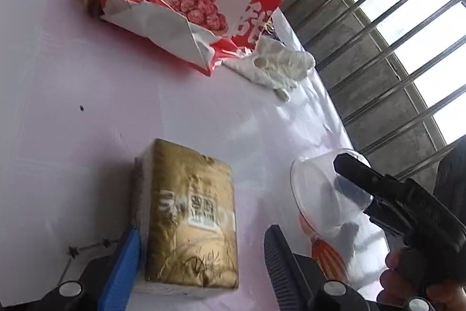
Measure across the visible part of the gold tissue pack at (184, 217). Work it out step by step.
Actual size ≈ 5.1 cm
Endpoints: (137, 217), (235, 217)
Apparent size = 235 - 137 = 98 px
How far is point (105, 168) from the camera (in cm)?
15.7
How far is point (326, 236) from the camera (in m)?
0.261
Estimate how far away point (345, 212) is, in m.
0.248
